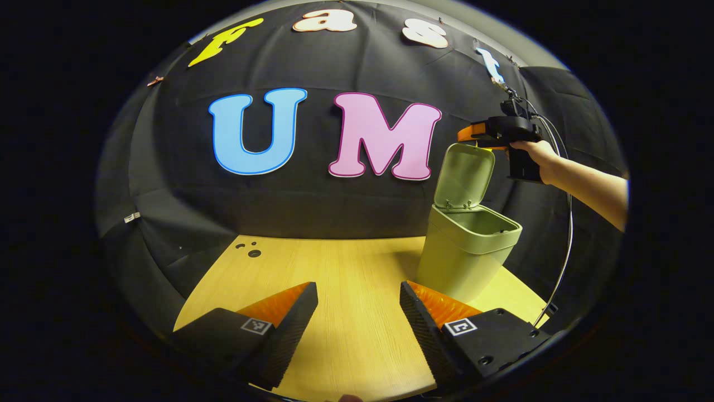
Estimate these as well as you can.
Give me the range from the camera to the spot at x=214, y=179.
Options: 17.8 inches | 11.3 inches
17.8 inches
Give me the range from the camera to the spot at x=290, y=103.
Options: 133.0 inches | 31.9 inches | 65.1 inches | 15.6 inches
15.6 inches
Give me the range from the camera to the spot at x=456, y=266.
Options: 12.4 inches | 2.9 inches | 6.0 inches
12.4 inches
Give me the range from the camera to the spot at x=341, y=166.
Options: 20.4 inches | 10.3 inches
20.4 inches
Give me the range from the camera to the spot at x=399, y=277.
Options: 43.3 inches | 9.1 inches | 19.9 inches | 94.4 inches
19.9 inches
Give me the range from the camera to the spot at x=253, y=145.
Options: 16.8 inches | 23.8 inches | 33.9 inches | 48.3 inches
16.8 inches
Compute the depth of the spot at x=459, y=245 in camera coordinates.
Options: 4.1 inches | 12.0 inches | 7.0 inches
12.0 inches
